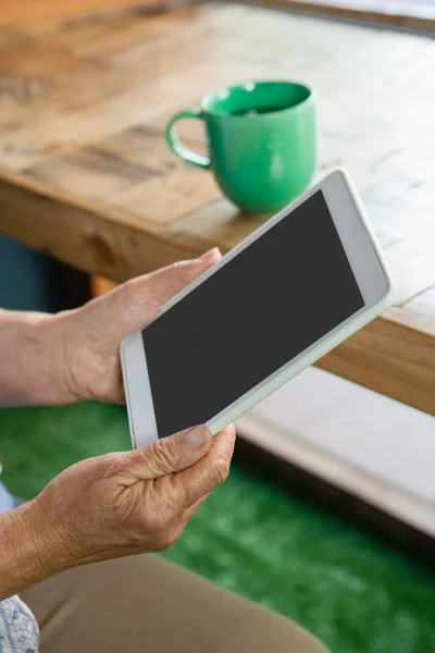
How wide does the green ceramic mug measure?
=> 9.6 cm.
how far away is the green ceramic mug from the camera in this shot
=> 103.6 cm.
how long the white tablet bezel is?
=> 19.2 cm.
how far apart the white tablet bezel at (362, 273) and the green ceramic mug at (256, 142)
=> 22.6 cm.
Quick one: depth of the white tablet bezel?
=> 84.4 cm.
